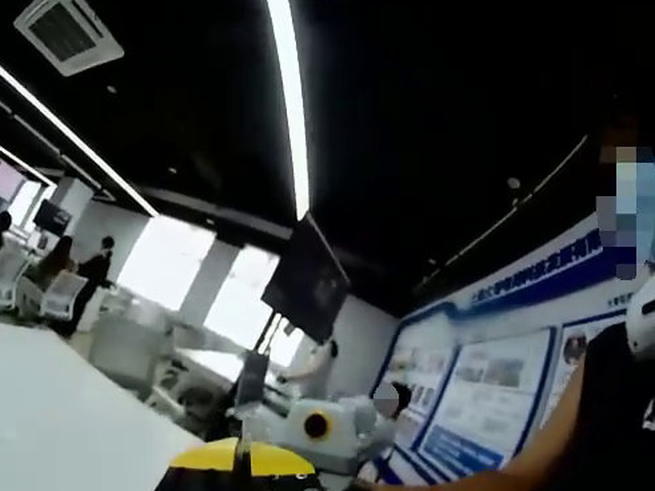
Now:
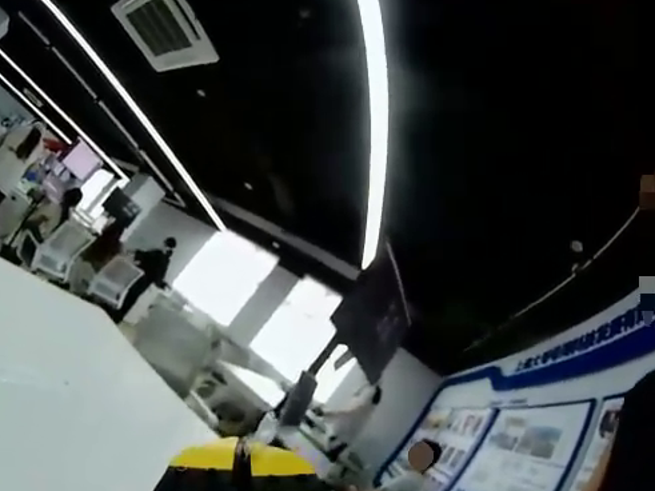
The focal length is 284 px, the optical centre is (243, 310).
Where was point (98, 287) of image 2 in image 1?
[47, 305]
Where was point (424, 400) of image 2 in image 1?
[386, 345]
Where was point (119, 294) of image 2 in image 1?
[68, 305]
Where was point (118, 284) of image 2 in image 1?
[65, 297]
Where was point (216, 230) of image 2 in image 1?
[149, 217]
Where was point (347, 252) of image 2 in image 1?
[281, 214]
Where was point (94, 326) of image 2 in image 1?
[51, 355]
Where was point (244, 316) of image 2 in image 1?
[193, 297]
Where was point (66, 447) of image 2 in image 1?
[52, 480]
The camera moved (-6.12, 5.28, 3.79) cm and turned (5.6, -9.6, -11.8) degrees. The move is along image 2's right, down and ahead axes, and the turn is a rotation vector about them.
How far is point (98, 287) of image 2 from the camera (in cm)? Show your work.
In image 1: (47, 305)
Lens distortion: too large to triangulate
Estimated depth ≈ 281.3 cm
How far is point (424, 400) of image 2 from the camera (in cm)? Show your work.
In image 1: (386, 345)
Lens distortion: too large to triangulate
Estimated depth ≈ 371.4 cm
